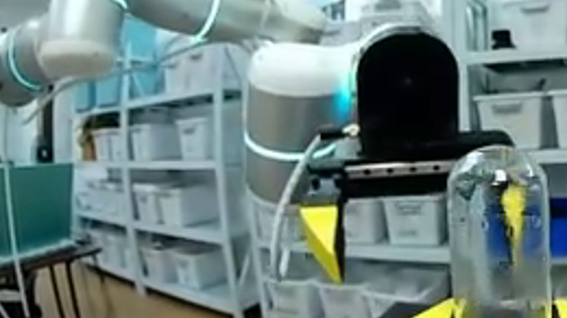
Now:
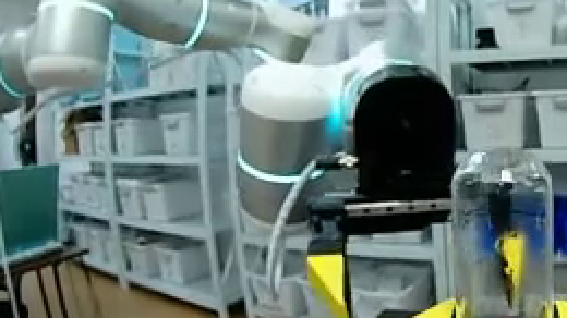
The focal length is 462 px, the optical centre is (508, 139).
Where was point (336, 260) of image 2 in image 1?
[330, 212]
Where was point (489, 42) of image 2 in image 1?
[505, 43]
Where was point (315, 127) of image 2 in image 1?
[321, 104]
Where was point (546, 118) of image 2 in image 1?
[563, 118]
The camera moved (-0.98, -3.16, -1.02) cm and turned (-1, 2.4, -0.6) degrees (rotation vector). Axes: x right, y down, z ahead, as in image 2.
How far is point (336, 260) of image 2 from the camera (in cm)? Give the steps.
In image 1: (330, 212)
Lens distortion: too large to triangulate
Estimated depth ~ 22.6 cm
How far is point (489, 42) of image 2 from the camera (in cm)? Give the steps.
In image 1: (505, 43)
Lens distortion: small
With the camera's turn undone = (505, 43) rotated by (1, -2.4, 0.6) degrees = (487, 34)
Parallax in y = 34 - 42 = -8 px, too small to triangulate
Estimated depth ~ 210.5 cm
